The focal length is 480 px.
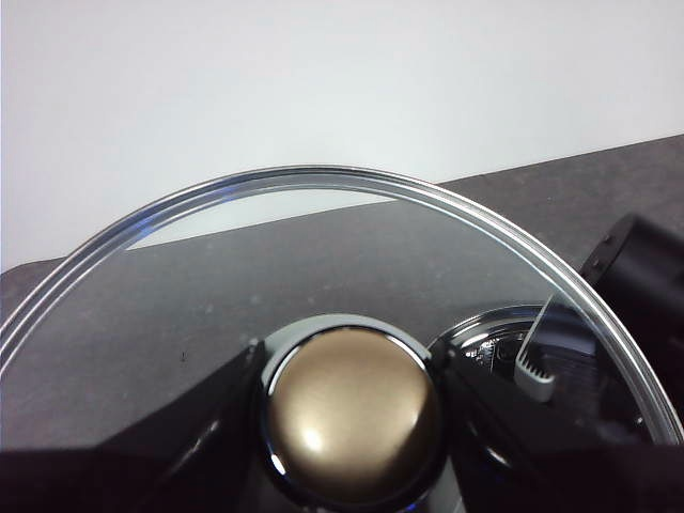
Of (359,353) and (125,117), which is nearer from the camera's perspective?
(359,353)

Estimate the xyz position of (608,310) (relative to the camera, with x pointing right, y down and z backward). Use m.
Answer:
(0.089, 0.019, -0.169)

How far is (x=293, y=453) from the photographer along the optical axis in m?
0.10

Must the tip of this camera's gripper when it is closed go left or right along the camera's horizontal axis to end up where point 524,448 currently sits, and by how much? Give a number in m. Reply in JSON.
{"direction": "right", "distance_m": 0.028}

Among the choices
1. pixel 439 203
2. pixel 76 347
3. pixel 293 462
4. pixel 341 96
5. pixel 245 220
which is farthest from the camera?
pixel 245 220

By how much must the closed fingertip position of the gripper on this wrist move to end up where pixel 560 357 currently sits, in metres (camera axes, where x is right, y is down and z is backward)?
(0.084, 0.013, -0.062)

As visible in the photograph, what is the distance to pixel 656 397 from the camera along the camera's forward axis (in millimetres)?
158

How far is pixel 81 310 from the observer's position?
72.9 centimetres

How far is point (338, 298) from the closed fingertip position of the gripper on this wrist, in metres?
0.55

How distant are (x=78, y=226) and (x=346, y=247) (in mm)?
436

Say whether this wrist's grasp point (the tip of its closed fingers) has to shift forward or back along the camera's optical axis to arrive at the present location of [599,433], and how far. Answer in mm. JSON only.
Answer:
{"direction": "forward", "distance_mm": 37}

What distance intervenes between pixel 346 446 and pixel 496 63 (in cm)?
77.8

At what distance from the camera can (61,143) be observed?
715mm

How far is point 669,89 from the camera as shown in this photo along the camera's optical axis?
32.83 inches

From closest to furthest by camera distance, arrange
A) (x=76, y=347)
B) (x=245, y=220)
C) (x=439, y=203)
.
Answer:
(x=439, y=203) → (x=76, y=347) → (x=245, y=220)

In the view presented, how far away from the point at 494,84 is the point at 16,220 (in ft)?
2.58

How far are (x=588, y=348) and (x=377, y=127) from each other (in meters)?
0.65

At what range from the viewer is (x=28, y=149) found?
71.1 centimetres

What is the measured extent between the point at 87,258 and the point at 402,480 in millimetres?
125

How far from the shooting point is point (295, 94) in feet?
2.41

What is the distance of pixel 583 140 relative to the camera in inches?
34.05

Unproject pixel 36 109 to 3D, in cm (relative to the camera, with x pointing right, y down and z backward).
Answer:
(-44.1, -20.8, -68.6)

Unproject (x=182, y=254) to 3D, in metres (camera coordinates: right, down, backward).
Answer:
(-0.279, -0.004, -0.807)

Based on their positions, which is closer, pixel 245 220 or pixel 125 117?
pixel 125 117

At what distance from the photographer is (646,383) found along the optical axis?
0.16 m

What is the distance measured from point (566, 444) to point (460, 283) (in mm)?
599

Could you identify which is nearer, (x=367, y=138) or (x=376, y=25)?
(x=376, y=25)
